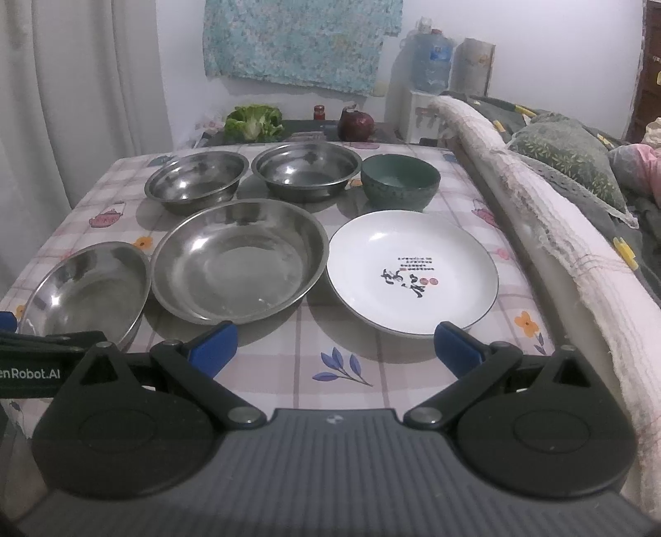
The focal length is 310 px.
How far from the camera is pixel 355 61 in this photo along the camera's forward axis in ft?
5.913

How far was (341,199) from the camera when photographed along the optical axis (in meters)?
0.457

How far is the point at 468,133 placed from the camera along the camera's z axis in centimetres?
60.6

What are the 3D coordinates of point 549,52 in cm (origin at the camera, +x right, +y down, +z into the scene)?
(158.7, -149.0, 149.7)

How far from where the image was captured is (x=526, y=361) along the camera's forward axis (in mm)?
76

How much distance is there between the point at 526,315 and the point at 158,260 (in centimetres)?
41.6

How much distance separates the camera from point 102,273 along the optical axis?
306mm

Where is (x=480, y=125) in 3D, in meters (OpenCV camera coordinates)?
(0.336, -0.297, 0.616)

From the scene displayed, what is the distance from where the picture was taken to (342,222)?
0.412m

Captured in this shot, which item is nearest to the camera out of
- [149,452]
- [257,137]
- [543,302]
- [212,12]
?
[149,452]

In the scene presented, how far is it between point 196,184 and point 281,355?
34.8 cm

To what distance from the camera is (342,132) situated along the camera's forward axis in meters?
0.753

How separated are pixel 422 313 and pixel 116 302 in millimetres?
332

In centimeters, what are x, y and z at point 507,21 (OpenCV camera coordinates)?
(118.9, -160.4, 143.0)

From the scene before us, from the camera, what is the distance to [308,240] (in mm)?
349

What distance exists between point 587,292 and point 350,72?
2049 mm

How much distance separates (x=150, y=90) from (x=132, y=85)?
0.440ft

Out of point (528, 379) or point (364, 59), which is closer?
point (528, 379)

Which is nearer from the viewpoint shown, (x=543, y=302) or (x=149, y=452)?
(x=149, y=452)

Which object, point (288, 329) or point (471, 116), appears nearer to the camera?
point (288, 329)

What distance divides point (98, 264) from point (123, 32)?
1.725 meters

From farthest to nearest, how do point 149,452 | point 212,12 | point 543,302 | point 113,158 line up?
point 212,12, point 113,158, point 543,302, point 149,452

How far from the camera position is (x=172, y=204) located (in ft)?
1.268
